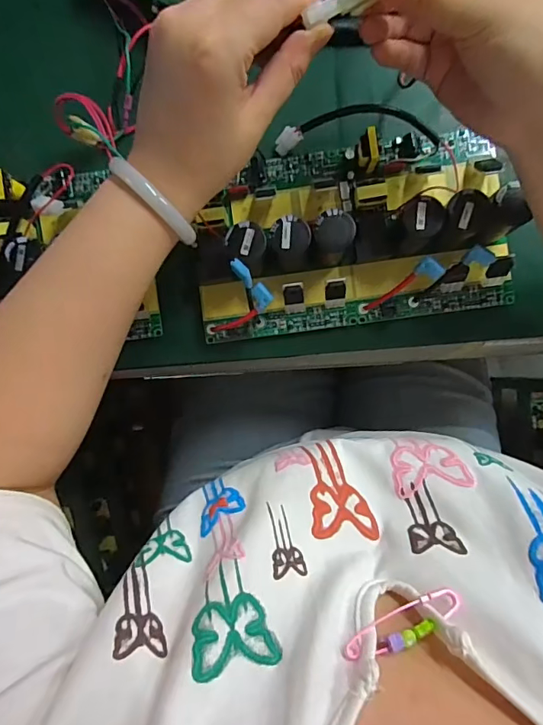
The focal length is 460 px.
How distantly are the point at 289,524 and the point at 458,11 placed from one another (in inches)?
10.55

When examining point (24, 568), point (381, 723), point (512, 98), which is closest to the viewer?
point (381, 723)

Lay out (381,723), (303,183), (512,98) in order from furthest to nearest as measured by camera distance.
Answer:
(303,183)
(512,98)
(381,723)

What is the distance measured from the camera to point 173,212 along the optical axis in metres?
0.254

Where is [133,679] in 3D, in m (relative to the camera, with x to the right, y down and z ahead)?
(-0.056, 0.129, 0.187)

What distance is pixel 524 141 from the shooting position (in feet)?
0.835

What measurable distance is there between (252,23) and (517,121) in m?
0.149

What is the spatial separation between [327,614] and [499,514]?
10.9cm

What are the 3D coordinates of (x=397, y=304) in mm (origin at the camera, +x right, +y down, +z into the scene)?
(99, -46, 361)

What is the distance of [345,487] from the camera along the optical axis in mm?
269

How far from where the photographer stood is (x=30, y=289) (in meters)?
0.245

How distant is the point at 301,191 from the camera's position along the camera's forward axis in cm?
36.3

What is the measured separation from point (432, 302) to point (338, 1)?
207 millimetres

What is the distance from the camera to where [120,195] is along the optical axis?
0.807 ft

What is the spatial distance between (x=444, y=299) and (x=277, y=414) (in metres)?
0.253

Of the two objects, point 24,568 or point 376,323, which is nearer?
point 24,568

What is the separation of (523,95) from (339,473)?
22.6 centimetres

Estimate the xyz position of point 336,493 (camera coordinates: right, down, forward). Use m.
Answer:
(0.037, 0.075, 0.263)

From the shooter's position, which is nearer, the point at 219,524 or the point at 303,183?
the point at 219,524

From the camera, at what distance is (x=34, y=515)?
0.793ft

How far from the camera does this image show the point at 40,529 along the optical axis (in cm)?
23.8

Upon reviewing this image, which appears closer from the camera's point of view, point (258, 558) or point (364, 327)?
point (258, 558)

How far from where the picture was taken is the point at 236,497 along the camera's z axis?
0.863ft
